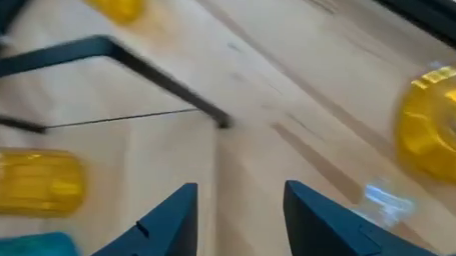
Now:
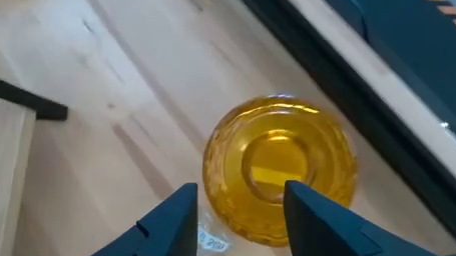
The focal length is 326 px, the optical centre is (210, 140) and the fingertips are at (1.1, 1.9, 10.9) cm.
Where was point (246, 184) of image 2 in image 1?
out of view
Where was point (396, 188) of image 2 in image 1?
out of view
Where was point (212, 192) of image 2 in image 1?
[419, 152]
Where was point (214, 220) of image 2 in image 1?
[398, 182]
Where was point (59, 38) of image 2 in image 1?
[211, 61]
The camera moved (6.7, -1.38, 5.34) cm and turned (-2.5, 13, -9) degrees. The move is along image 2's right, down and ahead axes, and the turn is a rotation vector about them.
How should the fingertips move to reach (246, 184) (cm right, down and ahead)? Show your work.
Same point in image 1: out of view, so can't triangulate
Depth by eye ≈ 14.2 cm
Right of the camera = (x − centre x) × depth / focal length = (246 − 210) × 14.2 / 326 = 1.6 cm
Down from the camera = (y − centre y) × depth / focal length = (184 − 140) × 14.2 / 326 = 1.9 cm
Offset = (right, down, depth) − fingertips = (1.6, 1.9, 14.2) − (1.1, 1.9, 10.9) = (0.5, 0.0, 3.3) cm
Between the fingers? no
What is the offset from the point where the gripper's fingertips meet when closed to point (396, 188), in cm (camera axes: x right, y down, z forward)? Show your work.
Same point in image 1: out of view, so can't triangulate
Depth by eye ≈ 21.4 cm
Right of the camera = (x − centre x) × depth / focal length = (396 − 210) × 21.4 / 326 = 12.2 cm
Down from the camera = (y − centre y) × depth / focal length = (188 − 140) × 21.4 / 326 = 3.2 cm
Offset = (right, down, depth) − fingertips = (12.2, 3.2, 21.4) − (1.1, 1.9, 10.9) = (11.1, 1.3, 10.5) cm
Between the fingers? no
